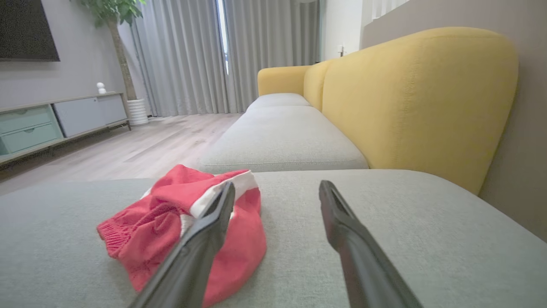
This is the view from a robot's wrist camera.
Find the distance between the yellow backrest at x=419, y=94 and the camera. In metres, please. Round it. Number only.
0.52

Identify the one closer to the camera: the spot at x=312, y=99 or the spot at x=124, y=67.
spot at x=312, y=99

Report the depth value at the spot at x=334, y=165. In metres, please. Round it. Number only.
0.63

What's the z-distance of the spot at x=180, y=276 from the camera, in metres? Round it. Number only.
0.06

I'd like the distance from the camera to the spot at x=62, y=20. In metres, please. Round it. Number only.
2.30

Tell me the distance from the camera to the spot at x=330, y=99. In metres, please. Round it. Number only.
1.35

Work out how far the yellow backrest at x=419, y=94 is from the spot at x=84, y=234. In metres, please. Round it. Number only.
0.72

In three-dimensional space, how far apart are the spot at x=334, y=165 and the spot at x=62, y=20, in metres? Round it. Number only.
3.39

